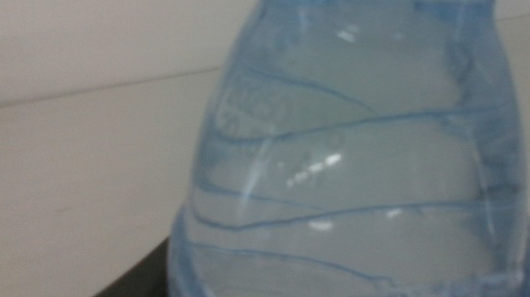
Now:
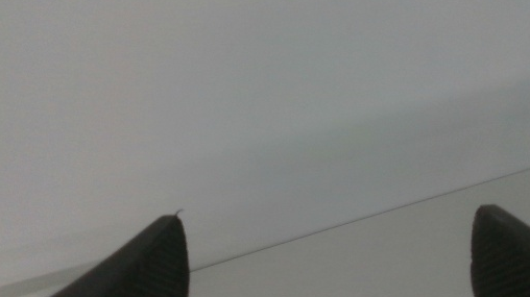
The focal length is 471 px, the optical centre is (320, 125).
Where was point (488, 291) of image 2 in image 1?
on the gripper
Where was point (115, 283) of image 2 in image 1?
on the gripper
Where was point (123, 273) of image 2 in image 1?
on the gripper
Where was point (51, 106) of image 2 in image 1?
out of view
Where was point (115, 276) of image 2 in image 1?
on the gripper
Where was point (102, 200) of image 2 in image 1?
out of view
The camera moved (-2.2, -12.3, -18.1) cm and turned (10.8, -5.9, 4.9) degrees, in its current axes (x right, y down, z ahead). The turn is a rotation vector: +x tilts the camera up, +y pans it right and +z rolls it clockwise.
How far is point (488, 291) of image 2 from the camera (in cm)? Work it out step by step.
Same point in image 1: it moves with the camera, so can't triangulate
Depth by eye ≈ 10.9 cm
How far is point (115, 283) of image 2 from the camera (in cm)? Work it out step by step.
Same point in image 1: it moves with the camera, so can't triangulate
Depth by eye ≈ 8.2 cm
